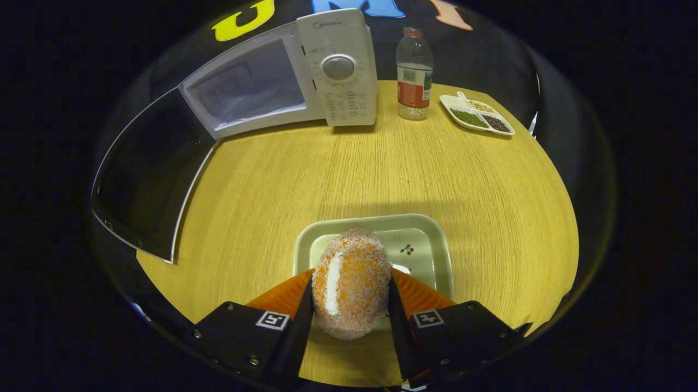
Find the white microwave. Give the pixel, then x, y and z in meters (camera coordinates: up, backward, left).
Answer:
(306, 76), at (0.216, -0.199, 0.067)

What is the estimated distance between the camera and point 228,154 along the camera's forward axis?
0.990 feet

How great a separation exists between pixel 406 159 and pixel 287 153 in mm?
185

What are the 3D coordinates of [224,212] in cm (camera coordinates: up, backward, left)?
(-2.1, -21.9, 19.2)

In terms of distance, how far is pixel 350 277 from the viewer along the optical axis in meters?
0.100

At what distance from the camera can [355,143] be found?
0.832 ft

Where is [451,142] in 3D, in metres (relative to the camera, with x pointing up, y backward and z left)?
(0.105, -0.232, -0.162)

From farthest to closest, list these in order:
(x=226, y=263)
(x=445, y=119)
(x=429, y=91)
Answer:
(x=445, y=119) > (x=429, y=91) > (x=226, y=263)

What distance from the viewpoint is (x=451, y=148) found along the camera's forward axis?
225 millimetres

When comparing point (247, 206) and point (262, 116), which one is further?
point (262, 116)

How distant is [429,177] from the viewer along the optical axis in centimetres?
20.3

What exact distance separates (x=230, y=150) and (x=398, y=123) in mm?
355

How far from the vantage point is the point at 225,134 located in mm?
311

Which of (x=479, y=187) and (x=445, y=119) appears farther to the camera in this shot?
(x=445, y=119)

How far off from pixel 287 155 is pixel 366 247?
0.218 meters

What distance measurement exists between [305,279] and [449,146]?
272mm

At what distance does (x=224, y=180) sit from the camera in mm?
257

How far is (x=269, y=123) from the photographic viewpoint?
287mm
